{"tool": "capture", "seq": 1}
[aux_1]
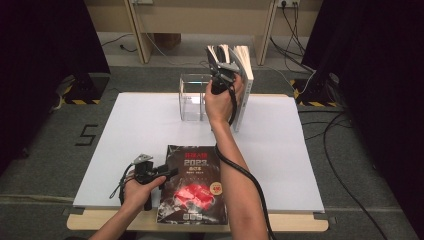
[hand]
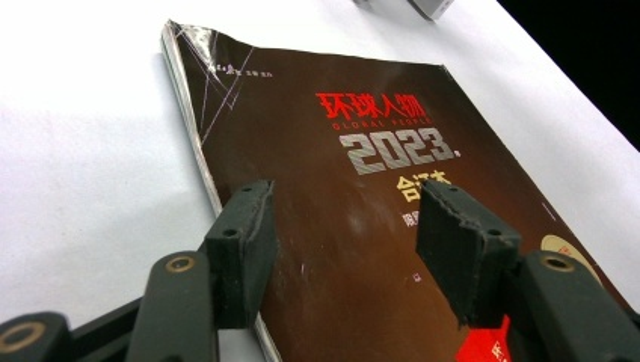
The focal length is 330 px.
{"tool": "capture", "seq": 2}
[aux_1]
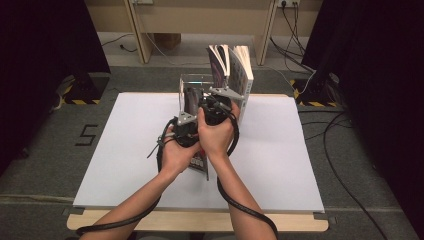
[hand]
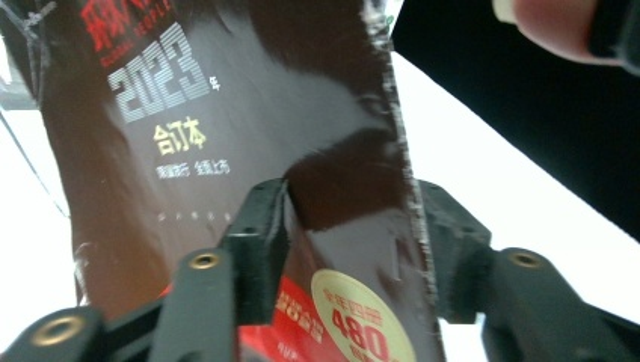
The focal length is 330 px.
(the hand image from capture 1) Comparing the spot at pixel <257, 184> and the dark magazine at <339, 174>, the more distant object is the dark magazine at <339, 174>.
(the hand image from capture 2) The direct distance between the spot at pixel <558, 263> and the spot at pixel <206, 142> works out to 13.8 inches.
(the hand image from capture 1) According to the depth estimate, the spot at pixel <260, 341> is 3.7 inches from the camera.
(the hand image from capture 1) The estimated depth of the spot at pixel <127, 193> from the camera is 4.2 inches.
